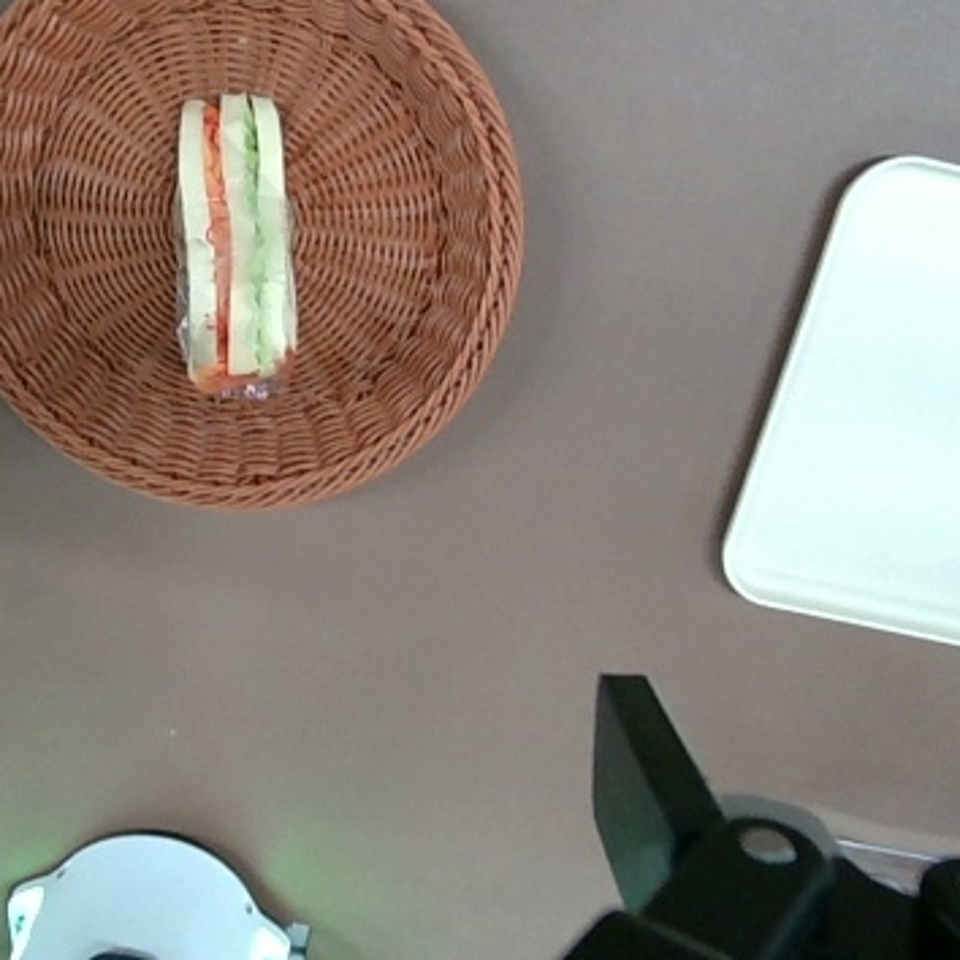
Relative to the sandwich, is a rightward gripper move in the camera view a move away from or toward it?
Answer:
away from
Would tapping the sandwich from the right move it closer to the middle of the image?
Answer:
no
